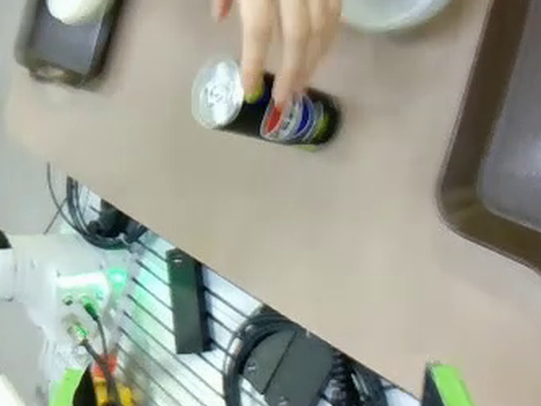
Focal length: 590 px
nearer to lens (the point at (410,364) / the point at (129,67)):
The point at (410,364)
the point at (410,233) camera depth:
17 inches
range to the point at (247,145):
21 inches
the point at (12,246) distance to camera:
34 inches
